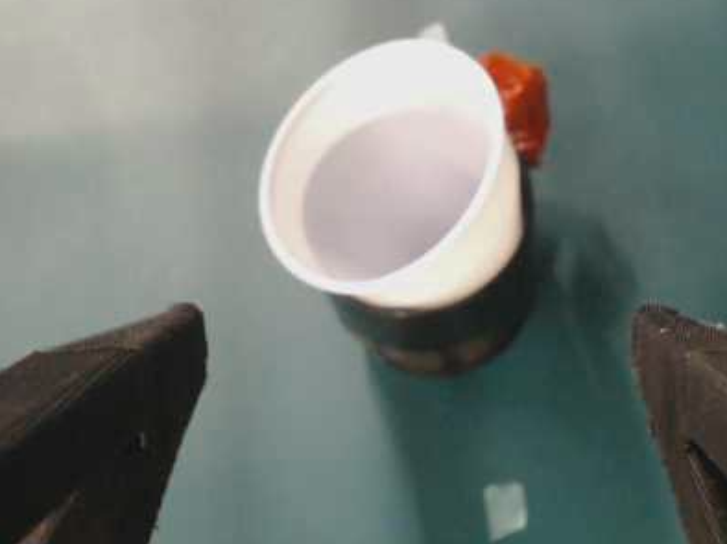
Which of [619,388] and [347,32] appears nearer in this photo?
[619,388]

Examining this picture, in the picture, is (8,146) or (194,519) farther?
(8,146)

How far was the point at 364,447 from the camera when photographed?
384 millimetres

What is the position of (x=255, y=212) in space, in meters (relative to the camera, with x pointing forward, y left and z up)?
(0.431, 0.039, 0.021)

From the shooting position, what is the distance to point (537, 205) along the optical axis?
0.41 meters

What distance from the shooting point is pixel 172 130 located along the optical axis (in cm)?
45.4

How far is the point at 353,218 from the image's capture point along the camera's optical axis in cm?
36.7

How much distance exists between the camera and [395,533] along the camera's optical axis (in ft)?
1.21

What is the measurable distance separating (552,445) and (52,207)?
0.21 m

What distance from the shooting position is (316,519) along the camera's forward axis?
376 mm

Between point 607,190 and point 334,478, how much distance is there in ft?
0.46

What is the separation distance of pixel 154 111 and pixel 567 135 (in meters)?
0.16

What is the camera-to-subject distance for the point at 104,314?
42.4 cm

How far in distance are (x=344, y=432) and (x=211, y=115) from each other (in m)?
0.14

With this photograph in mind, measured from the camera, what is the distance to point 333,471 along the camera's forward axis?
38.2cm

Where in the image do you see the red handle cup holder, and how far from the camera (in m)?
[447,321], 0.357 m

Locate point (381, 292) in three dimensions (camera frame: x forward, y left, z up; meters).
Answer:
(0.324, -0.005, -0.006)

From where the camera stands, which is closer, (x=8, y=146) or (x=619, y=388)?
(x=619, y=388)
